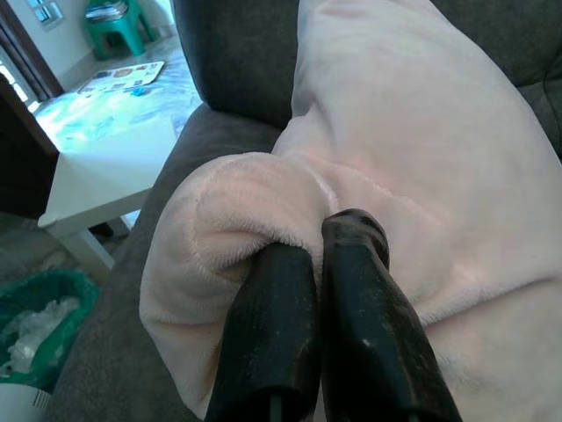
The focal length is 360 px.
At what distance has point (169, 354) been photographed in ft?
0.337

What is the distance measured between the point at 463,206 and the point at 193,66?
517 millimetres

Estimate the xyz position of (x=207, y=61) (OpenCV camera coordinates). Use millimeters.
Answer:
(-112, -214, 524)

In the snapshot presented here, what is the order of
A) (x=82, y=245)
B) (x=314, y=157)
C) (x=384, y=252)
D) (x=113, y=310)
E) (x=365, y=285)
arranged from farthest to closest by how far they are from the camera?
(x=82, y=245), (x=113, y=310), (x=314, y=157), (x=384, y=252), (x=365, y=285)

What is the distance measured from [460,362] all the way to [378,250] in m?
0.045

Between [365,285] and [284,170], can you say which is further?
[284,170]

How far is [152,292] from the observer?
0.092 meters

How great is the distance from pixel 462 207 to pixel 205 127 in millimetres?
483

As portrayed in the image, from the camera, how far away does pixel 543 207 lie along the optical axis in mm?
137

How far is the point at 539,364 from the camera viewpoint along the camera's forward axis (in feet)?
0.355

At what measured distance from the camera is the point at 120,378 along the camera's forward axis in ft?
0.852

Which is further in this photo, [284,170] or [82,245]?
[82,245]

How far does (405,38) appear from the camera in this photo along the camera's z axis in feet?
0.682

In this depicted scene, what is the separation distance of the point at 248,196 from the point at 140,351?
0.248 metres

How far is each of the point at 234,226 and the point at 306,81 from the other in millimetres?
161

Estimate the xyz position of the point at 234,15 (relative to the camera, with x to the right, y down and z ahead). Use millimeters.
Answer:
(-67, -265, 490)

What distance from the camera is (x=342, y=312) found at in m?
0.062

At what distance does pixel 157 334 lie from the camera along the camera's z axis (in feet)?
0.329

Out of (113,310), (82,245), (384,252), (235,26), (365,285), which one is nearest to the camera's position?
(365,285)

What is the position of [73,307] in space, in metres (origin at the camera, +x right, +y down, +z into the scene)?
(-0.471, 0.225, 0.793)

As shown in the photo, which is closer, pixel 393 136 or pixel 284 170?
pixel 284 170

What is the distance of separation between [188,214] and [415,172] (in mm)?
87

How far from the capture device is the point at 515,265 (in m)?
0.114
